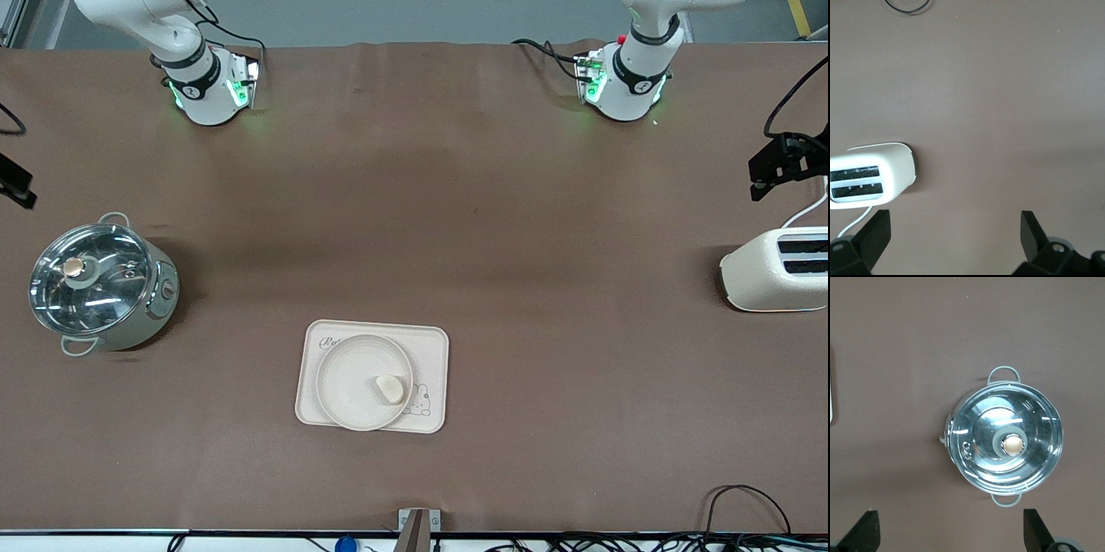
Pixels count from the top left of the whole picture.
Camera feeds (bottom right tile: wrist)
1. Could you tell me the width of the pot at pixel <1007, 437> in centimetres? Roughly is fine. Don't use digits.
twenty-five centimetres
